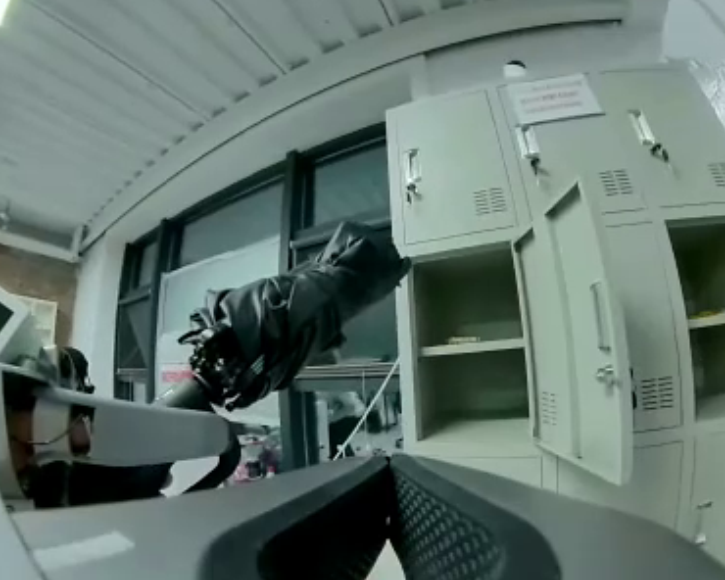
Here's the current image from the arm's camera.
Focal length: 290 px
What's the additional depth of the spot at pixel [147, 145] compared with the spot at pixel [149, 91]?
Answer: By about 0.54 meters.
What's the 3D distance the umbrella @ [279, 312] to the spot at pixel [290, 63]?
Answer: That's roughly 2.08 meters.
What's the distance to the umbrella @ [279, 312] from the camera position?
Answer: 0.20 meters.
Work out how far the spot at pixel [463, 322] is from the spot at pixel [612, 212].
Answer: About 0.59 meters apart.
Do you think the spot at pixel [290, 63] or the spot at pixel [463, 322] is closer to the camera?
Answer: The spot at pixel [463, 322], by the look of it.
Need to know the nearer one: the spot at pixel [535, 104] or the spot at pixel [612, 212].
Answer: Going with the spot at pixel [612, 212].
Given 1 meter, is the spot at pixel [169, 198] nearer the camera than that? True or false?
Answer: False
